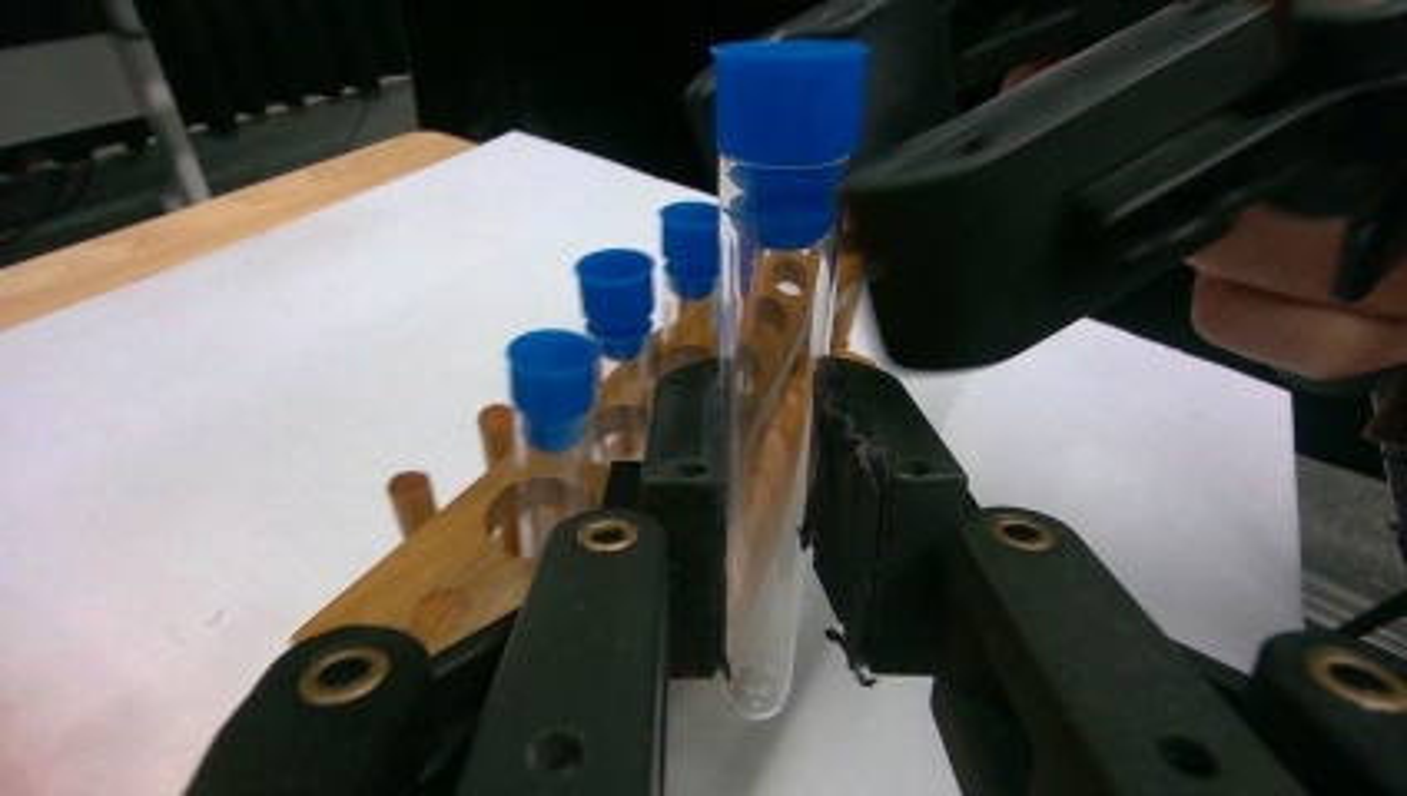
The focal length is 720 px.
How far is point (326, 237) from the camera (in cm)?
39.4
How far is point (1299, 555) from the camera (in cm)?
27.3
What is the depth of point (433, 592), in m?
0.130
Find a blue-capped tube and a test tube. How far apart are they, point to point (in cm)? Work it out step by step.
Blue-capped tube: at (612, 273), depth: about 14.6 cm
Test tube: at (549, 353), depth: about 13.1 cm
Difference in the image plane: about 2.0 cm
Depth difference = 14.6 - 13.1 = 1.5 cm
Distance = sqrt(difference in the image plane^2 + depth difference^2) = sqrt(2.0^2 + 1.5^2) = 2.5 cm
